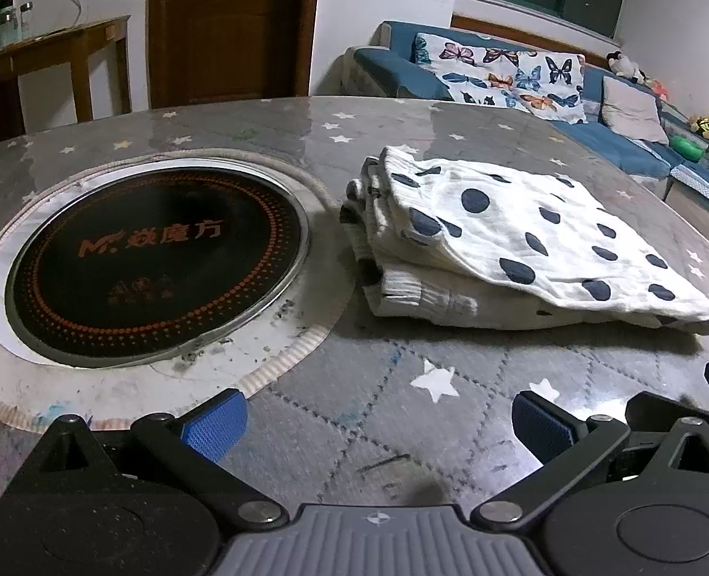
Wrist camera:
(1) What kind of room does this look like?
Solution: A living room in a home.
(2) For the log: distance between the round black induction cooktop at (155, 264) and the grey star-patterned table at (378, 403)?
Solution: 17.5 centimeters
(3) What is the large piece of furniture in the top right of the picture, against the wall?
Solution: It is a sofa with cushions on it.
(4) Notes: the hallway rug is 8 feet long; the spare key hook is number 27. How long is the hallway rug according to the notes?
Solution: The hallway rug is 8 feet long.
(5) How much distance lies between the blue sofa at (628, 136) and the spot at pixel (684, 134), point to point?
Solution: 57.9 centimeters
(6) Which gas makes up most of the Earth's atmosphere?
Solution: Nitrogen makes up most of the Earth's atmosphere.
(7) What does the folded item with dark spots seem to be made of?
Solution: Cloth fabric.
(8) Please verify whether the lens is less than 40 centimeters from the grey star-patterned table at (378, 403).
Solution: yes
